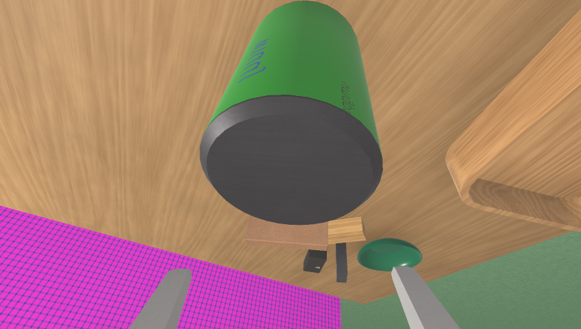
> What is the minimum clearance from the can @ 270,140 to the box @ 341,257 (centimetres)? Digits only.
20.8
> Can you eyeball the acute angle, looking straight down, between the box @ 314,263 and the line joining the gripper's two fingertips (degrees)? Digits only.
84
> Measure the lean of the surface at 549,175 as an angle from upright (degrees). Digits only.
90
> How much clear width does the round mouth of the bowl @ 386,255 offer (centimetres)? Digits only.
7.8
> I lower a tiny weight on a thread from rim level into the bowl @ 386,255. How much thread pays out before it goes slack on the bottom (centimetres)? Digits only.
1.8
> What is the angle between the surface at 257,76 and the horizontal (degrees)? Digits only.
90
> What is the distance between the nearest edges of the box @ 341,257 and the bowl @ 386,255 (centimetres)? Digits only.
1.5
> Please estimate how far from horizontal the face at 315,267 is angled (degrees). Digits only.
0
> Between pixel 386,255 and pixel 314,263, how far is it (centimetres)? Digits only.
10.5
